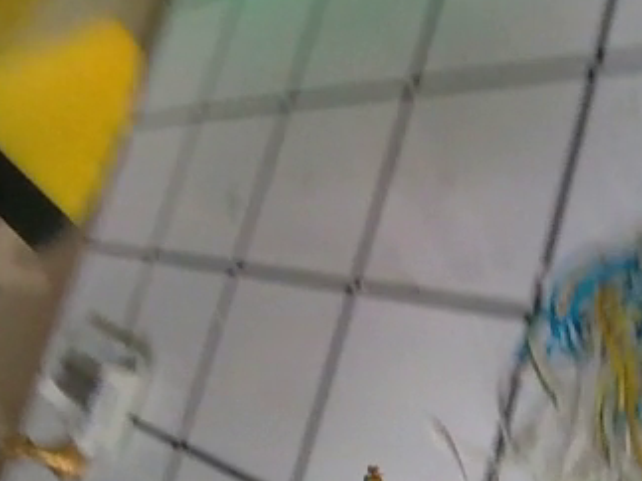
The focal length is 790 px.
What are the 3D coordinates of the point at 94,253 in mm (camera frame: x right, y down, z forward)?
(-166, 10, 585)

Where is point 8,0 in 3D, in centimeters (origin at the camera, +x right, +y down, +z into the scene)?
(-5.7, -4.4, 14.8)

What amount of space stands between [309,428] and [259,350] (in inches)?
2.34

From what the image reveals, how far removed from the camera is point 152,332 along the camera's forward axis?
0.484 meters

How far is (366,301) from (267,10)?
0.242 meters

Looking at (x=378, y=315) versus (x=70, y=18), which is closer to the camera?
(x=378, y=315)

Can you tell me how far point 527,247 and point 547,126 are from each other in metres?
0.051

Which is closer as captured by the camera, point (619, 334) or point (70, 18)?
point (619, 334)

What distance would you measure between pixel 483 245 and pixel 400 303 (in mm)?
47

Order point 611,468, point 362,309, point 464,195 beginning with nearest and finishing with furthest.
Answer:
1. point 611,468
2. point 464,195
3. point 362,309

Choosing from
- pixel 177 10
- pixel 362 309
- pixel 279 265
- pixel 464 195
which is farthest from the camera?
pixel 177 10

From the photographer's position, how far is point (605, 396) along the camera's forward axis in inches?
9.91

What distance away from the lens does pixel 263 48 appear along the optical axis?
49.9cm

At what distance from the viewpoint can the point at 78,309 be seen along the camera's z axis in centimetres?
57.3

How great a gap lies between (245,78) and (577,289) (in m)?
0.292

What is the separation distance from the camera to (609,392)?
25.2cm

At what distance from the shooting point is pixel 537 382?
0.273 m

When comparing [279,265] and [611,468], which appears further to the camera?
[279,265]

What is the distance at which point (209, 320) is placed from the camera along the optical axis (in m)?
0.441

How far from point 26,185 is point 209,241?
0.713 feet

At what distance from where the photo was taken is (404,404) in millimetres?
315

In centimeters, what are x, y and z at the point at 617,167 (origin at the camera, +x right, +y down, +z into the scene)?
(10.6, -2.6, 27.8)

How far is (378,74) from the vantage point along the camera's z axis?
400mm
